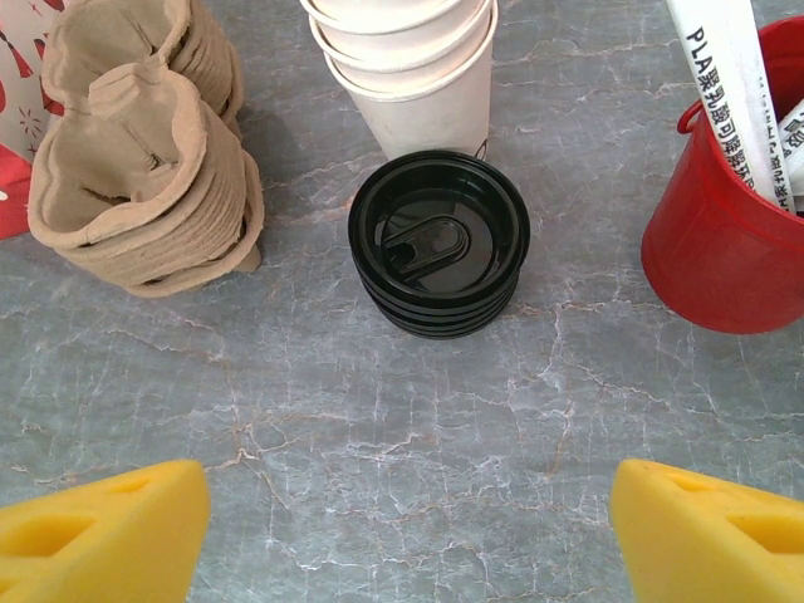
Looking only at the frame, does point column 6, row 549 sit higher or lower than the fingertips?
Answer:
Lower
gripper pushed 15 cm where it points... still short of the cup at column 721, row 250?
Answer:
No
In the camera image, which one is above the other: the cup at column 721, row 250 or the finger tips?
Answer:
The cup at column 721, row 250
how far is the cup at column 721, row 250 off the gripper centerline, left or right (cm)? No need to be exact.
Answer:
Right 13 cm
